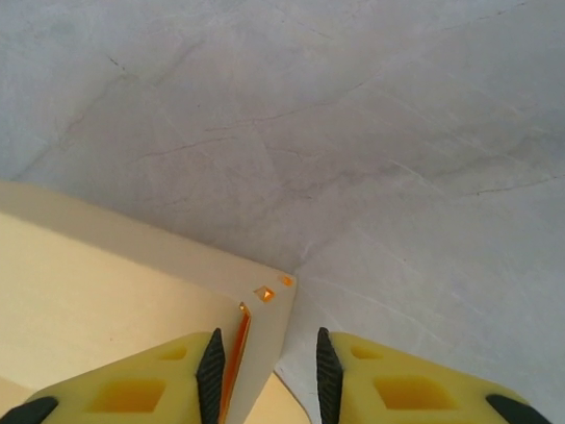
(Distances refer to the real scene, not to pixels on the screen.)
Q1. Point (x=373, y=322) and point (x=502, y=204): distance?
A1. 7.1 centimeters

Q2. what is distance of point (x=502, y=204) to the camera
A2. 16.7 centimeters

Q3. What's the camera depth reading for point (x=40, y=308)?
A3. 12.3 centimeters

Q4. From where this photo was taken, how far away is point (x=291, y=408)?
A4. 18.7 centimeters

Q5. How far away does point (x=373, y=322) sit from the point where this was shot?
A5. 17.9 centimeters

Q6. What's the range from the camera to point (x=262, y=235)?
A6. 20.4 centimeters

Q7. From the camera, how far is point (x=333, y=31)?
A7. 20.4 centimeters

